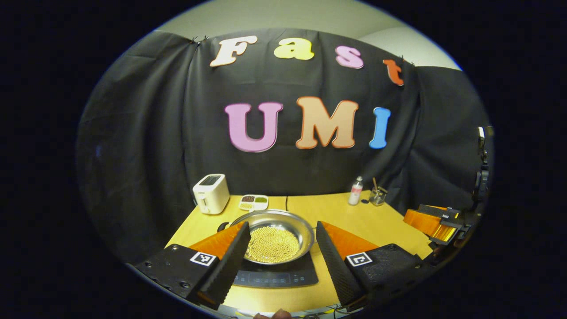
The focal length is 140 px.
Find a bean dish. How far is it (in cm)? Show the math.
Position in the image: (254, 202)
Edge pixels: (239, 202), (268, 204)
Size in the image = √((268 − 239)² + (204 − 202)²) = 29 px
Physical size ≈ 15.7 cm
Distance = focal length × physical size ÷ size in the image = 140 × 15.7 ÷ 29 = 75.8 cm
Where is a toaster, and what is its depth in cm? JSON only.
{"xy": [211, 193], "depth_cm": 56.5}
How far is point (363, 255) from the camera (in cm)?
6.2
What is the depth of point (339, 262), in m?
0.065
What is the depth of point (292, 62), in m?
0.595
